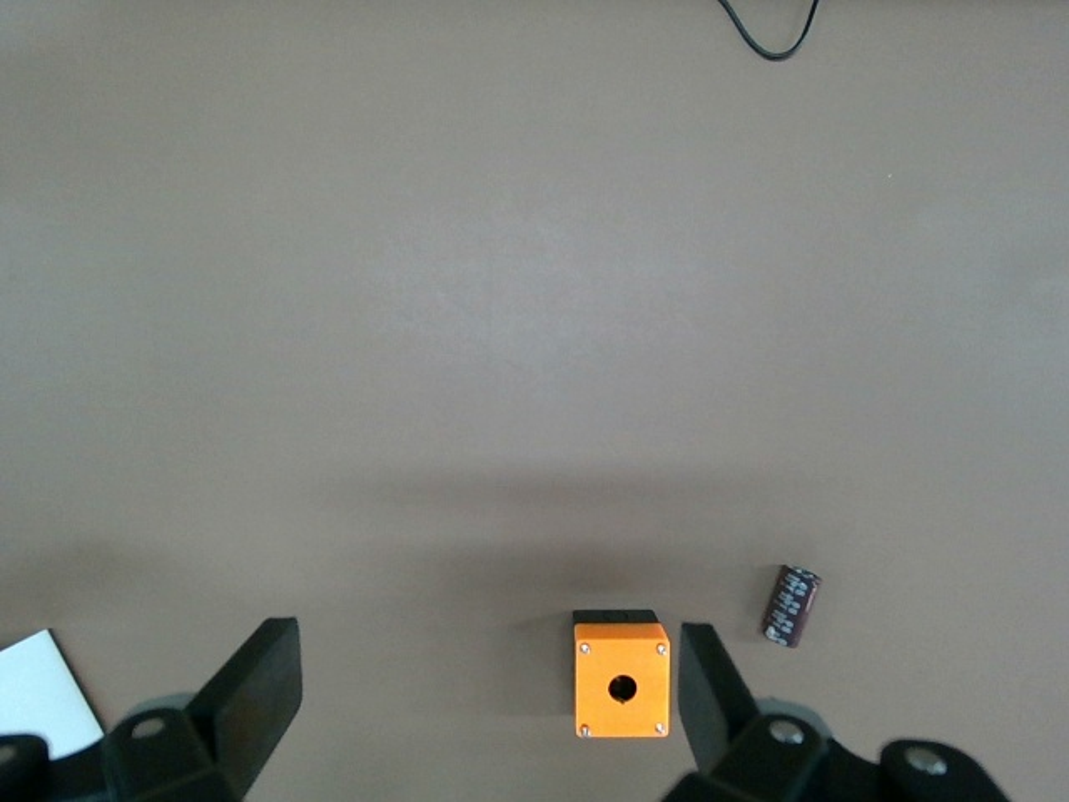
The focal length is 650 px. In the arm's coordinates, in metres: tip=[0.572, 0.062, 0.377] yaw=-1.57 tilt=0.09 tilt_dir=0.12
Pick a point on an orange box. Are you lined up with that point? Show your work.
Orange box: pixel (620, 682)
Going straight down, the gripper lands at: (527, 462)
Offset right in the picture ≈ 0.072 m
Offset up in the picture ≈ -0.170 m
Picture right, in the arm's axes = (cos(yaw), sin(yaw)) = (cos(-1.57), sin(-1.57)) = (0.001, -1.000)
Picture up, in the arm's axes = (-sin(yaw), cos(yaw)) = (1.000, 0.001)
Move = offset right * picture right + offset up * picture up = 0.072 * (0.001, -1.000) + (-0.170) * (1.000, 0.001) = (-0.170, -0.072) m
New position = tip + move = (0.572, 0.062) + (-0.170, -0.072) = (0.402, -0.010) m
Distance to move = sqrt((-0.170)^2 + (-0.072)^2) = 0.185 m
Lined up (within 0.02 m)? 0.185 >= 0.02, so no
